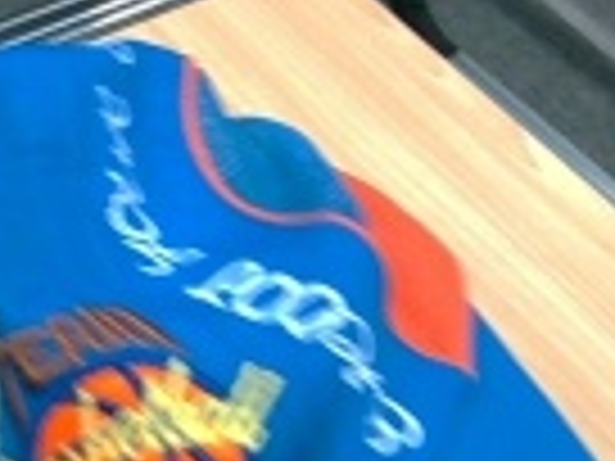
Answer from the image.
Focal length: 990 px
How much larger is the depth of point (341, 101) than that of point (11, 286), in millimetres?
441 millimeters
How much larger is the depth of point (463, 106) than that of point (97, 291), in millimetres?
445 millimeters
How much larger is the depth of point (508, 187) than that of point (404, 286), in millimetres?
371 millimeters
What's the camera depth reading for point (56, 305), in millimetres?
144 millimeters
